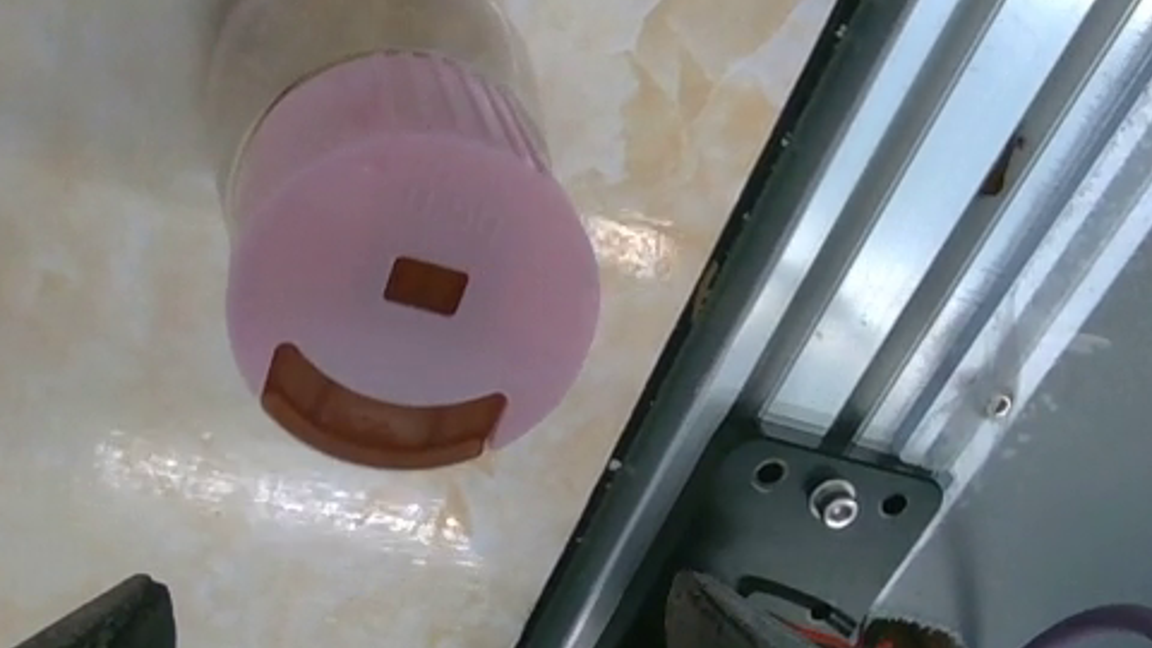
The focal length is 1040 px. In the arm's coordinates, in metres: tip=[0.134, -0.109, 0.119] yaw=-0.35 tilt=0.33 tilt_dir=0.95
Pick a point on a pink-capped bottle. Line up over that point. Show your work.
Pink-capped bottle: pixel (414, 286)
Spot straight below the gripper: (383, 289)
Offset right in the image ~ -0.001 m
Offset up in the image ~ 0.046 m
Image right, in the arm's axes = (cos(yaw), sin(yaw)) = (cos(-0.35), sin(-0.35)) = (0.939, -0.343)
Image up, in the arm's axes = (-sin(yaw), cos(yaw)) = (0.343, 0.939)
Move = offset right * image right + offset up * image up = -0.001 * (0.939, -0.343) + 0.046 * (0.343, 0.939) = (0.015, 0.044) m
Goal = tip + move = (0.134, -0.109) + (0.015, 0.044) = (0.149, -0.065) m
Distance to move = sqrt(0.015**2 + 0.044**2) = 0.046 m
Lined up already (within 0.02 m)? 0.046 >= 0.02, so no
